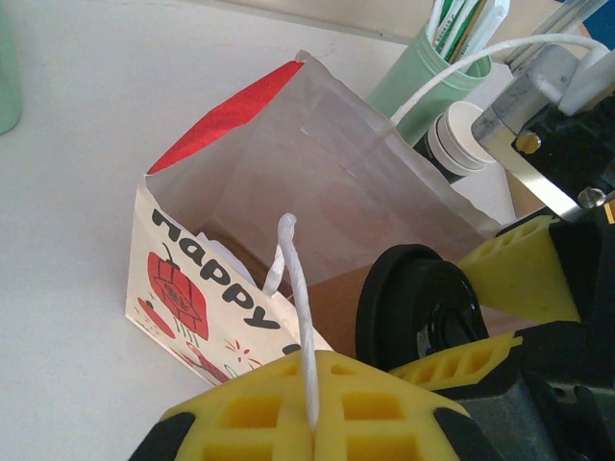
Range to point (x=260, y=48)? Roughly 21.7 in.
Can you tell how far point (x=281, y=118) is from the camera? Roughly 9.0 in.
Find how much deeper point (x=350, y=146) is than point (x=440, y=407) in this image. Roughly 6.4 in.
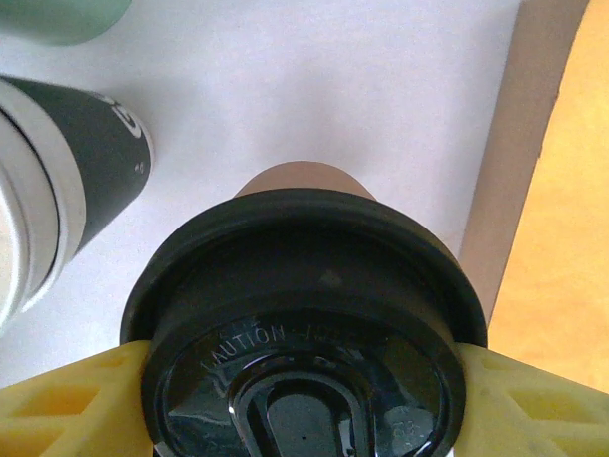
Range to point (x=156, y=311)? Roughly 3.4 in.
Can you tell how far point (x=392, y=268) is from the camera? Roughly 3.1 in.
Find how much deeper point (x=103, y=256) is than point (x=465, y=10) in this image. Roughly 1.8 in.
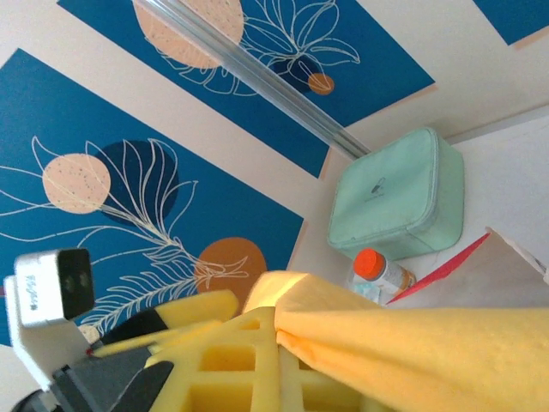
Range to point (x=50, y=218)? Roughly 21.0 in.
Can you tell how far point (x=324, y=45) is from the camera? Roughly 25.2 in.
